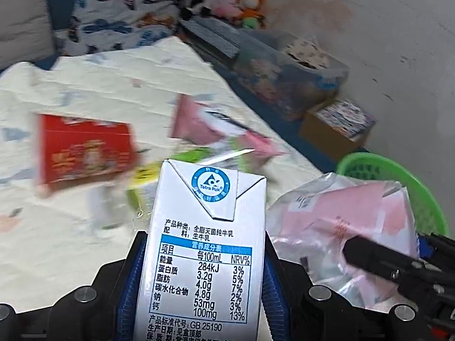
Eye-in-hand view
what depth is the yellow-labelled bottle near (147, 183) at 253 mm
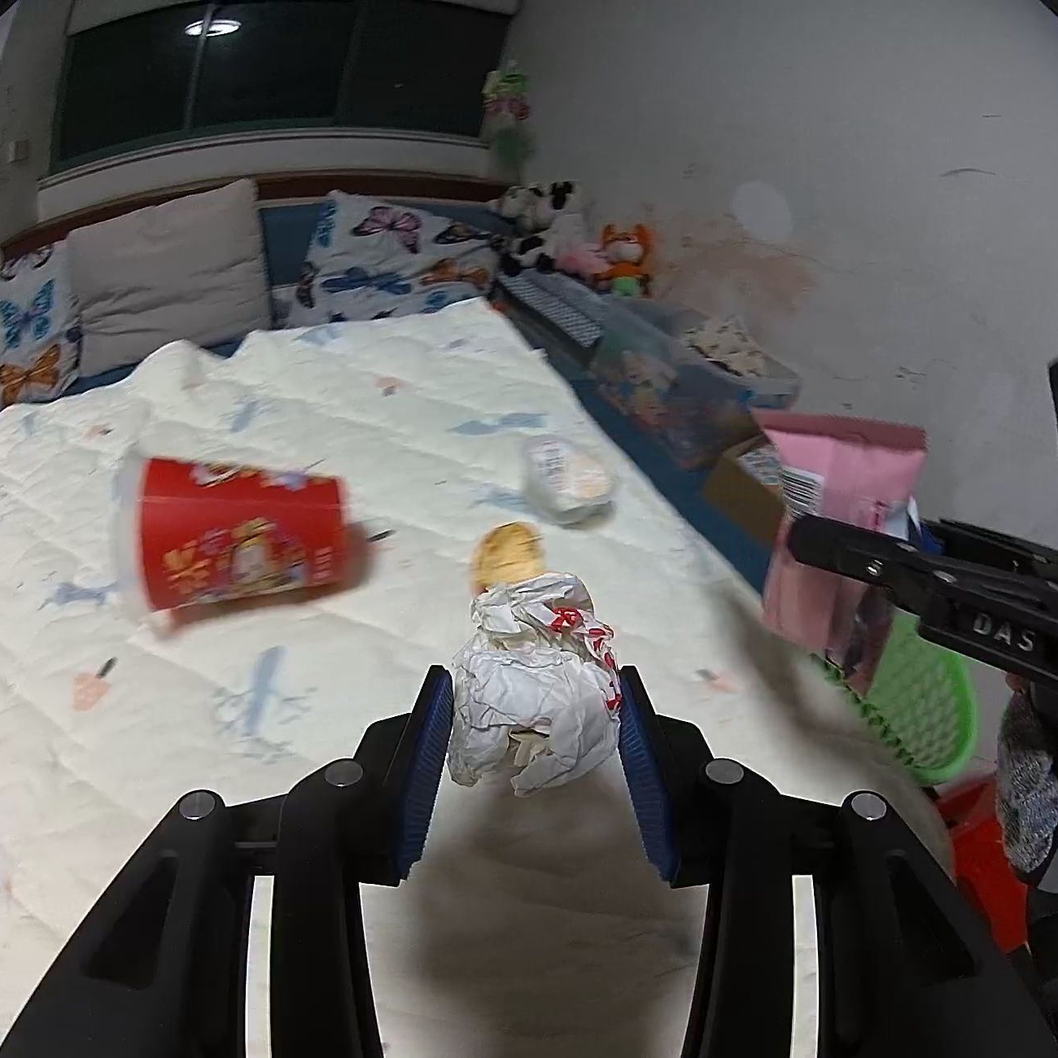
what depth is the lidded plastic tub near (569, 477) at 332 mm
